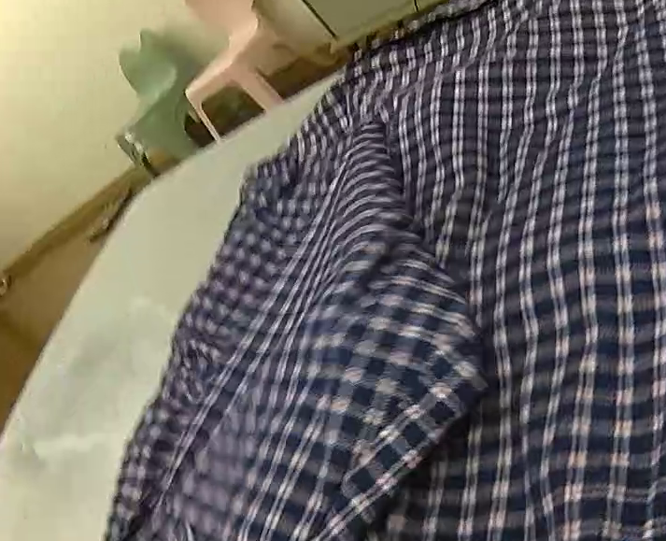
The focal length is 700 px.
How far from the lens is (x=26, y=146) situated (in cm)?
318.9

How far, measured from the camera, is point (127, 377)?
17.13 inches

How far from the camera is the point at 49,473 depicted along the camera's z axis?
442mm

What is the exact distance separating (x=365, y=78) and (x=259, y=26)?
1839 mm

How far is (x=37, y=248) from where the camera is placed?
3.931 m

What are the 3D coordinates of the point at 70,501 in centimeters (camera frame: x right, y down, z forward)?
(-16.7, 13.2, 39.3)

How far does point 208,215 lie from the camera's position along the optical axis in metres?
0.531

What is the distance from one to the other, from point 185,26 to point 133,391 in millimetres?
2204

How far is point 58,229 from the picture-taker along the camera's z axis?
3687 millimetres

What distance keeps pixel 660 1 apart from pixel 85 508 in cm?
40.0

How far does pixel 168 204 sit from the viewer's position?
637 mm

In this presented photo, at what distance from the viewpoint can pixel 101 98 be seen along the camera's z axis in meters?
2.778

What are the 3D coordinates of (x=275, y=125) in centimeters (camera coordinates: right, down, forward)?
(-5.0, -12.0, 56.8)

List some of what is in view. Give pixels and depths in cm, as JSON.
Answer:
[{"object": "pink chair", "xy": [232, 38], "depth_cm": 222.0}, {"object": "green chair", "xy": [156, 93], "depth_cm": 238.3}]

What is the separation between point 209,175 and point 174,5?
6.419 feet
